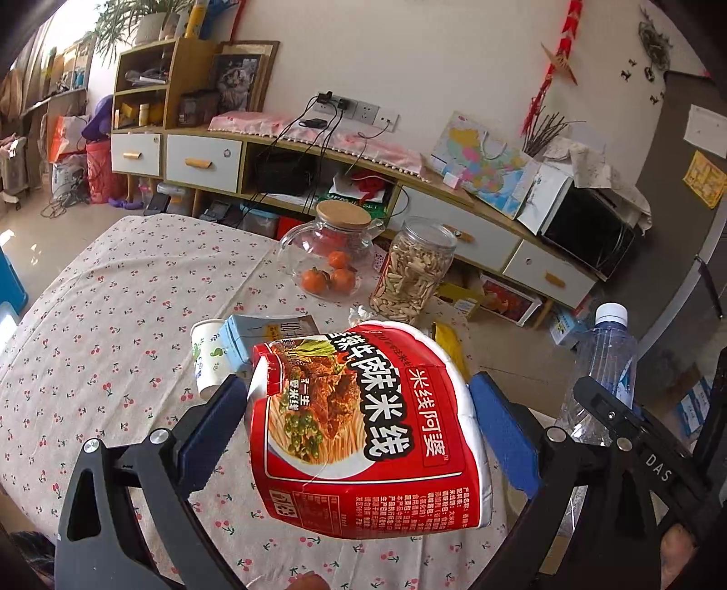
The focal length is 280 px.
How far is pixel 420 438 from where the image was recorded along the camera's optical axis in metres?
0.089

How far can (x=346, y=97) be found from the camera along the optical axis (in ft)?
2.981

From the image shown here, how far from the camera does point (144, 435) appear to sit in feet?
0.657

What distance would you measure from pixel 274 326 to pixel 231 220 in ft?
2.800

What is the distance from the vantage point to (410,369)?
0.112m

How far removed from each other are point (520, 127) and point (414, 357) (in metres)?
1.201

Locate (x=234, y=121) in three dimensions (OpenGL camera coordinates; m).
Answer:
(-0.452, 0.654, -0.800)

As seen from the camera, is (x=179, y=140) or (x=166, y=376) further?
(x=179, y=140)

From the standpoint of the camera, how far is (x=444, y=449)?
86mm

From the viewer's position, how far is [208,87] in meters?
0.837

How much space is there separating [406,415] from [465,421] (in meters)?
0.023

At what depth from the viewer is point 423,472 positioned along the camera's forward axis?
81 millimetres

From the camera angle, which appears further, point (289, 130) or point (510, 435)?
point (289, 130)

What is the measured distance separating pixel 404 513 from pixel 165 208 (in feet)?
4.061

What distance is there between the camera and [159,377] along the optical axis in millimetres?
256

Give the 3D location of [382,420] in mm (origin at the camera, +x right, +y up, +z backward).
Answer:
(9, -43, -94)

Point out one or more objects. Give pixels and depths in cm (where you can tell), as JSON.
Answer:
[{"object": "milk carton", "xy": [255, 336]}, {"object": "worktop", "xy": [114, 309]}, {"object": "red noodle packet", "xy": [364, 427], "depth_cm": 9.2}]

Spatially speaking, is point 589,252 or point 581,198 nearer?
point 581,198
